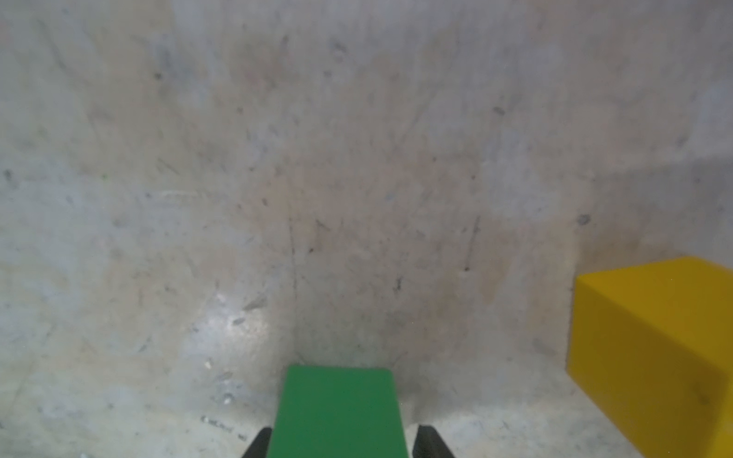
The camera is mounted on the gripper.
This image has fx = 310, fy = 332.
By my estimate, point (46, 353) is 8.3 centimeters from the camera.
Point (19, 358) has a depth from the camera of 8.3 centimeters.
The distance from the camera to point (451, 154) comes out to 7.6 centimeters.
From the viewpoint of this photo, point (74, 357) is 8.4 centimeters away.
